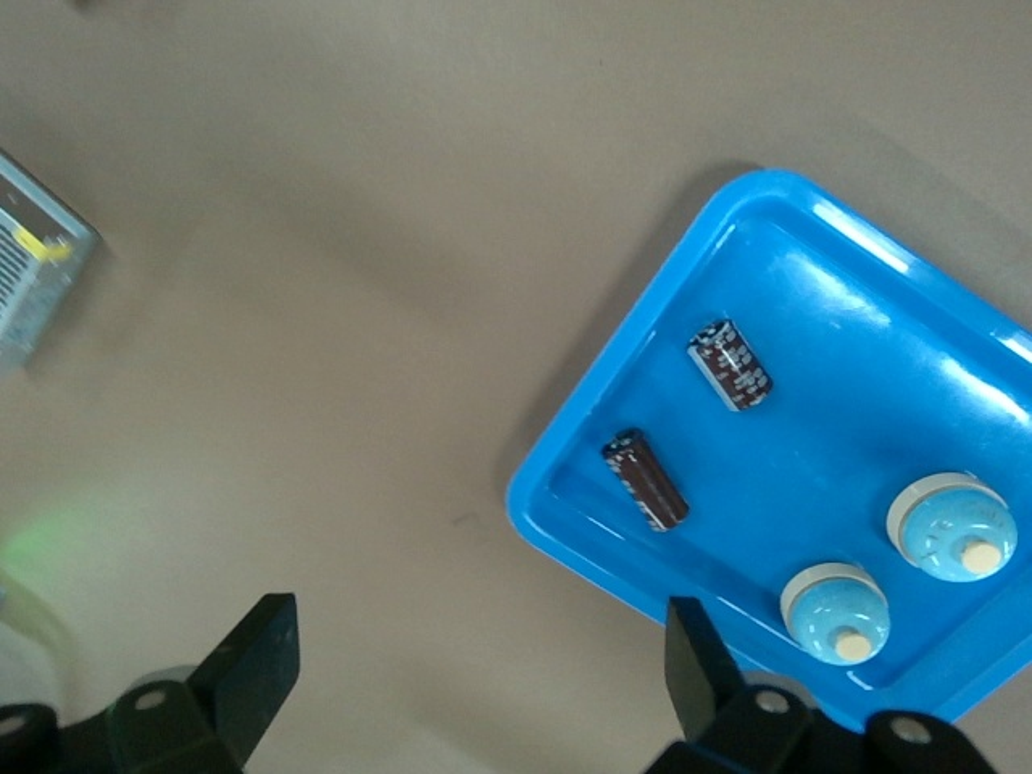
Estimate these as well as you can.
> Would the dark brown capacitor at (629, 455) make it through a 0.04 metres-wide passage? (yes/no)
Yes.
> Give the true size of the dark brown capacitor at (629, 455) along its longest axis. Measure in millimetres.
66 millimetres.
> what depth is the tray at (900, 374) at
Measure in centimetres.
36.3 centimetres.
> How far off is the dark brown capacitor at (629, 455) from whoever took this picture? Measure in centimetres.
37.4 centimetres.
